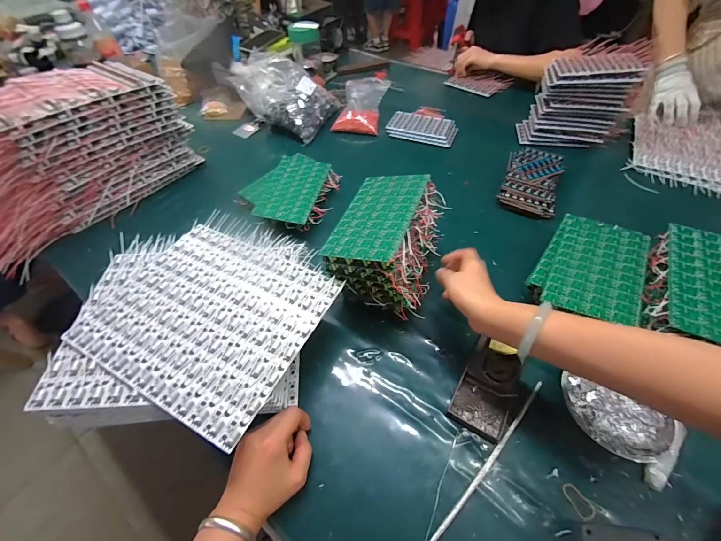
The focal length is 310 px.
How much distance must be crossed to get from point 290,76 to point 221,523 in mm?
974

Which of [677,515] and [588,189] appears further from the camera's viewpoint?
[588,189]

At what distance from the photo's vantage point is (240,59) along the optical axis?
37.91 inches

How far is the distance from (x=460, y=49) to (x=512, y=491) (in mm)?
1310

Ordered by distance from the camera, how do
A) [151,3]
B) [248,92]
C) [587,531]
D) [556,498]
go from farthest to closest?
[151,3]
[248,92]
[556,498]
[587,531]

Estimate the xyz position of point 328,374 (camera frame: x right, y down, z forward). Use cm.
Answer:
(-4.7, 15.0, 45.2)

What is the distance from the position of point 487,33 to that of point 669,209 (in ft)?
2.826

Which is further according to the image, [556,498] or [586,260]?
[586,260]

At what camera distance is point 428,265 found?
57.8 cm

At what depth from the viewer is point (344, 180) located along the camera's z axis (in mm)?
889

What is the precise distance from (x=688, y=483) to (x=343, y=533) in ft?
1.307

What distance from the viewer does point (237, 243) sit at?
0.515m

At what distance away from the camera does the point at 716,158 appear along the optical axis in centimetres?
71.6

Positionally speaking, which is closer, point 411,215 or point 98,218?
point 411,215

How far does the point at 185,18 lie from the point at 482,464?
1412 mm

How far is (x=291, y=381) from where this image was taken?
427mm

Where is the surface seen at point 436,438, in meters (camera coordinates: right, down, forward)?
(0.097, 0.215, 0.399)

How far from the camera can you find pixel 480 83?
1.050 m

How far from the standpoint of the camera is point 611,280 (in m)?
0.443

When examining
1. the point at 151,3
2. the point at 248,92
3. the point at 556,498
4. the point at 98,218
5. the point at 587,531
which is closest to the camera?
the point at 587,531

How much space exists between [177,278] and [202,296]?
0.056 meters

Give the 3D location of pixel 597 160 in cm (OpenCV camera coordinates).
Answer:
(61.8, -28.6, 82.0)

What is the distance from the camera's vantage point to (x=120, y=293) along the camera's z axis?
1.466 feet
